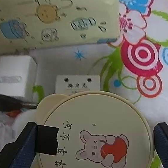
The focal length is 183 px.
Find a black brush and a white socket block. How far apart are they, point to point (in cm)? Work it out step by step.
Black brush: at (3, 103), depth ≈ 17.1 cm
White socket block: at (77, 83), depth ≈ 17.7 cm
Gap in the image plane ≈ 8.1 cm
Depth gap = 17.7 - 17.1 = 0.6 cm
Distance = √(gap in the image plane² + depth gap²) = √(8.1² + 0.6²) = 8.1 cm
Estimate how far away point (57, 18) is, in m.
0.16
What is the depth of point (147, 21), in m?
0.23
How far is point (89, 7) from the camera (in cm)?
15.2
